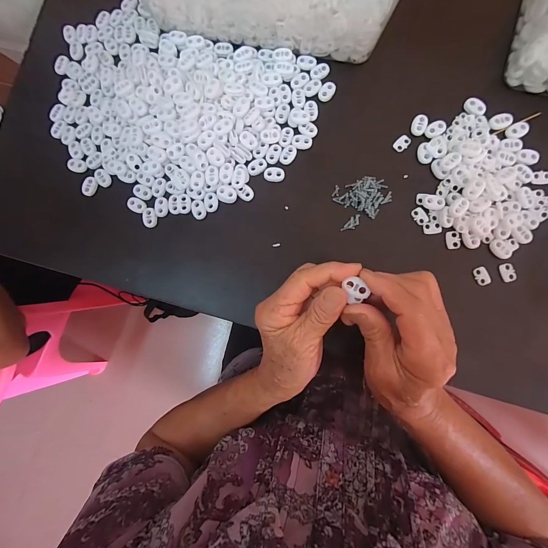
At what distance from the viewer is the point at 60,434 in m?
1.619

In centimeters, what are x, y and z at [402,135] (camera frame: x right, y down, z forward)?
(14.1, -15.2, 32.0)

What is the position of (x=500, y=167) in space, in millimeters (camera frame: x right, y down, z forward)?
(236, -111, 305)

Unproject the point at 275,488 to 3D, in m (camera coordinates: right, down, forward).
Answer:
(0.001, 0.175, 0.242)

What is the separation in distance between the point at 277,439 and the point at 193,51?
43.0 cm

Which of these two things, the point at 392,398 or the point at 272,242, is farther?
the point at 272,242

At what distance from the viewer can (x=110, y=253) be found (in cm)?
69.2

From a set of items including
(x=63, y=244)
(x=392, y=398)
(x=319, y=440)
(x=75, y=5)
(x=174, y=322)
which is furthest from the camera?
(x=174, y=322)

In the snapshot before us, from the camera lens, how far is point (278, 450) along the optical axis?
0.272m

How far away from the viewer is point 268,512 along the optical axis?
0.211 meters

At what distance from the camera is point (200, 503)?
9.15 inches

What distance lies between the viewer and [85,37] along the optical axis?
35.0 cm

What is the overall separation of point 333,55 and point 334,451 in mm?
414

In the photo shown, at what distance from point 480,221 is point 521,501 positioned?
25.2 cm

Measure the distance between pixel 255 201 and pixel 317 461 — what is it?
0.874 ft

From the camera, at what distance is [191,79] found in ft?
1.040

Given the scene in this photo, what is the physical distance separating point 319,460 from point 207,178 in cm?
30.5

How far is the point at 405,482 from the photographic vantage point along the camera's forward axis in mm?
251

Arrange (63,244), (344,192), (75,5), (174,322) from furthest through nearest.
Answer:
1. (174,322)
2. (63,244)
3. (75,5)
4. (344,192)

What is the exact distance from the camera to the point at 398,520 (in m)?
0.224

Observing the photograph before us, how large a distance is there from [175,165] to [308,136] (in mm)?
154

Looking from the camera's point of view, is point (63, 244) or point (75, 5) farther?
point (63, 244)

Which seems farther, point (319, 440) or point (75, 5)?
point (75, 5)
